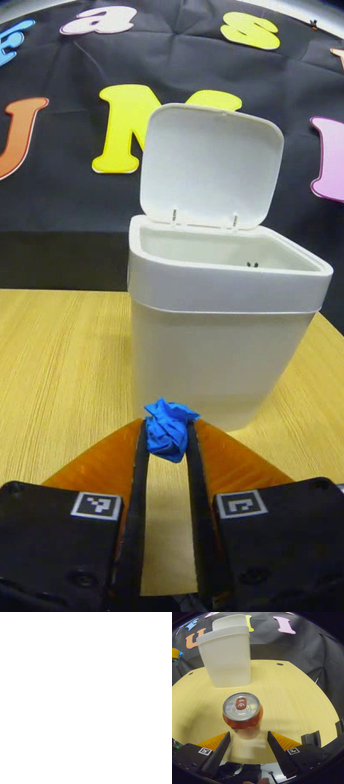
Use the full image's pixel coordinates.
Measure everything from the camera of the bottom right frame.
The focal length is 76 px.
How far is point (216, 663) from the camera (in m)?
0.237
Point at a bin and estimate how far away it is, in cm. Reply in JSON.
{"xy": [225, 655], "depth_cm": 21.1}
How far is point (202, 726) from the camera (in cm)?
19.6
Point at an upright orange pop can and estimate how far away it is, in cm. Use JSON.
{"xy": [243, 714], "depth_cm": 10.2}
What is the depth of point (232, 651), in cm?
20.4
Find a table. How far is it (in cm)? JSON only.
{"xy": [298, 702], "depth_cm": 23.1}
